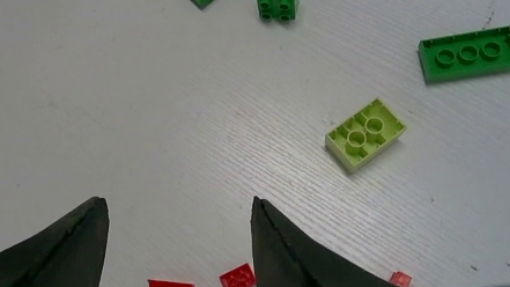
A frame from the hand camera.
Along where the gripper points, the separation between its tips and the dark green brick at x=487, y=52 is 19.5 centimetres.
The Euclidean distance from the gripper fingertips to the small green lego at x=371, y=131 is 23.5 centimetres.
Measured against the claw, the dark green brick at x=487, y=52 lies right.
